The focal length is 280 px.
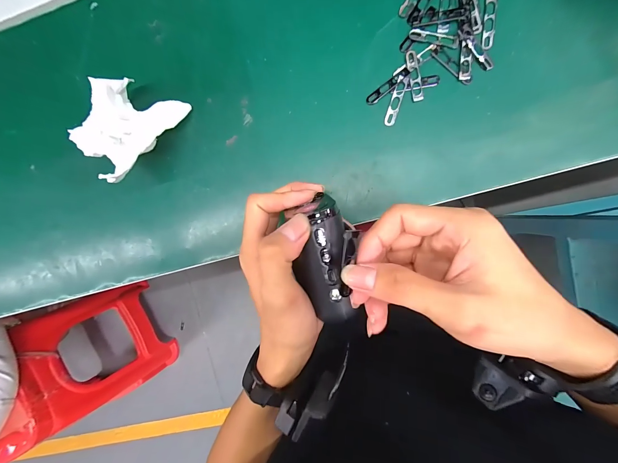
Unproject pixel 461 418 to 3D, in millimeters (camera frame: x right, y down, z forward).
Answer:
(120, 147, 217)

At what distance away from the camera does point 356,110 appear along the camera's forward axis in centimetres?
26.0

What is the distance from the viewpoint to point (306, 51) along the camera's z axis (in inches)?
10.46

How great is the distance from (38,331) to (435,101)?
1017 mm

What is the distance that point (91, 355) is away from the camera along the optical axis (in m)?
1.079

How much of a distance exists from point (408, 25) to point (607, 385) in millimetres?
302

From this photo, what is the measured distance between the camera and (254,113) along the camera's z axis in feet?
0.896

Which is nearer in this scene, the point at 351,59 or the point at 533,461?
the point at 533,461

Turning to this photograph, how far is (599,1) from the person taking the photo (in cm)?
23.2

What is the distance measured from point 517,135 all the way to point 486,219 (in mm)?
157

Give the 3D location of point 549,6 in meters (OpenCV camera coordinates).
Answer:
(0.207, -0.194, 0.238)

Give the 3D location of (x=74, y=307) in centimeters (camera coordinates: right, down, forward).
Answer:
(-67.6, 21.9, 79.9)

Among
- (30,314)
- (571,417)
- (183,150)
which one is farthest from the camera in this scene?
(30,314)

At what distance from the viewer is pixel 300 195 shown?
0.692 feet

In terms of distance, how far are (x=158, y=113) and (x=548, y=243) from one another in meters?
0.808

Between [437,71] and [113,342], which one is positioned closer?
[437,71]

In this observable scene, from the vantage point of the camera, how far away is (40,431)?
629 millimetres

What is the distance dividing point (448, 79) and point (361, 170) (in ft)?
0.359

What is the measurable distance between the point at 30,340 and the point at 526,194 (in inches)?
63.31

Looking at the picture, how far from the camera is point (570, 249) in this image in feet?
1.799

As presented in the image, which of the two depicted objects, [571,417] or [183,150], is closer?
[571,417]

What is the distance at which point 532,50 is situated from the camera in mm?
240

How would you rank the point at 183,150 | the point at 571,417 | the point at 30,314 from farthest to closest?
1. the point at 30,314
2. the point at 183,150
3. the point at 571,417
